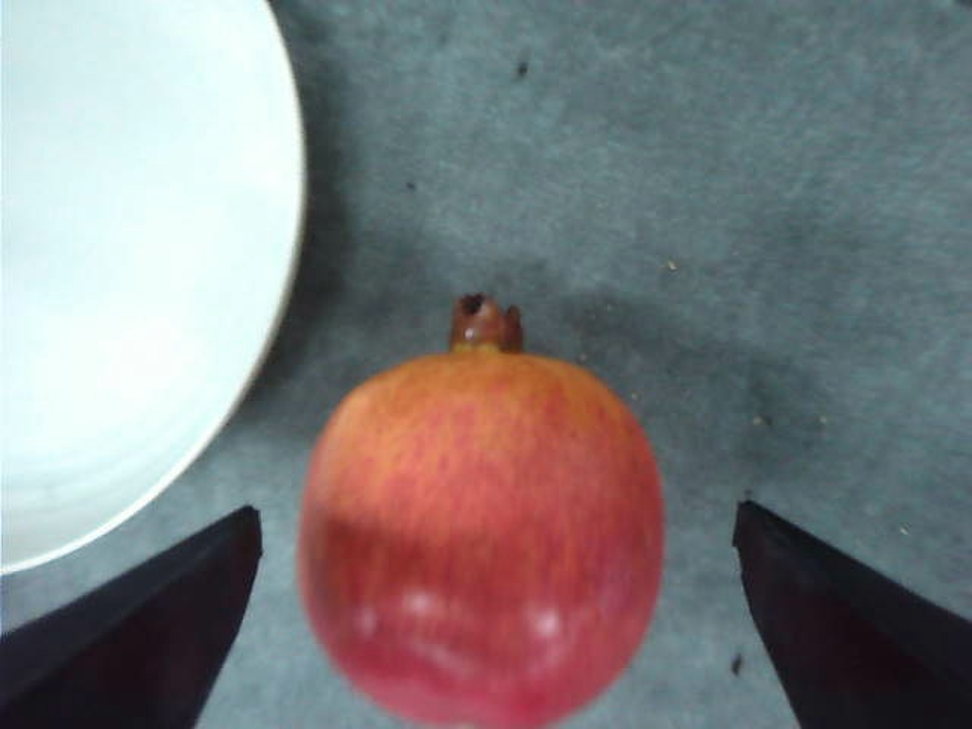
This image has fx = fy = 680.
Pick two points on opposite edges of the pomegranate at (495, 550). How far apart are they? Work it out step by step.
Real size ≈ 7.2 cm
Edges: (344, 399), (618, 673)
Size in the image = √((618 − 344)² + (673 − 399)²) = 387 px
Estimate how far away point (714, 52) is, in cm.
18.1
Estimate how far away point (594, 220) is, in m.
0.184
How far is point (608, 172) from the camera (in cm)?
18.4
